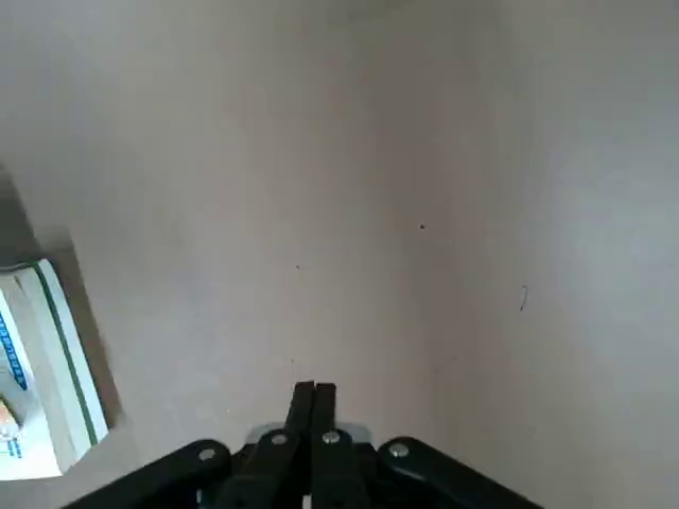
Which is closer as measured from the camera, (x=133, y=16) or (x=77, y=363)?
(x=133, y=16)

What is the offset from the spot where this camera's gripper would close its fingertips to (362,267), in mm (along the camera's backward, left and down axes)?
(-167, -25, -46)

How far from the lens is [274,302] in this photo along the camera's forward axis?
33.6 cm

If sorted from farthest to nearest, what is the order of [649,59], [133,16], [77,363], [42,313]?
[77,363] → [42,313] → [133,16] → [649,59]

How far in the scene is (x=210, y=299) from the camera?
1.120ft

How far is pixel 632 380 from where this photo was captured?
1.045 feet

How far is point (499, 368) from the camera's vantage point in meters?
0.327

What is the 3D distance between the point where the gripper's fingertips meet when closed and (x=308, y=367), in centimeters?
19.3

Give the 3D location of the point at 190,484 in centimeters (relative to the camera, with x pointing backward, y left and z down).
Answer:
(-9.5, 3.5, 5.3)

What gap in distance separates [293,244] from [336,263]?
1.48 inches

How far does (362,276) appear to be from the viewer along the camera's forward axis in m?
0.324

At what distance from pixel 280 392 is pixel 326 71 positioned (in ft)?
0.855

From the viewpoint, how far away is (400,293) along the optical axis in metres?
0.324

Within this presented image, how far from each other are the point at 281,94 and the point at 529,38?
17.8 centimetres

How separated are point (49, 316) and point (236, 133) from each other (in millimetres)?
219

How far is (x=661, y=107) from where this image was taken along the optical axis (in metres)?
0.280

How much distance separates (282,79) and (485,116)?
0.150 meters

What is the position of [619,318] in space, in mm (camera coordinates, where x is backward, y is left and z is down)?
(-310, -212, 48)

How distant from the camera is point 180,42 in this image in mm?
305

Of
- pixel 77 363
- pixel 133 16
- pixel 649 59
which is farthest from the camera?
pixel 77 363

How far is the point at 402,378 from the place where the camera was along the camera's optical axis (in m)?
0.337

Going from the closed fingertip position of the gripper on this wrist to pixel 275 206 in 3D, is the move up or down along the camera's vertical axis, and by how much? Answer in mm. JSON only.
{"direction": "up", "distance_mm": 94}

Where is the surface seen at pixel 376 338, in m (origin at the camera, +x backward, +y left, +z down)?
(-0.333, -0.029, 0.067)

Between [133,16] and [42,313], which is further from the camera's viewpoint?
[42,313]

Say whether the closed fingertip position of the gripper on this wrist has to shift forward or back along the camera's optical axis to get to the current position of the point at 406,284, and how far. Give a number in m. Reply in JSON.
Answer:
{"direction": "forward", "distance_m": 0.166}

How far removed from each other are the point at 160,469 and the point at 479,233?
26.7 centimetres
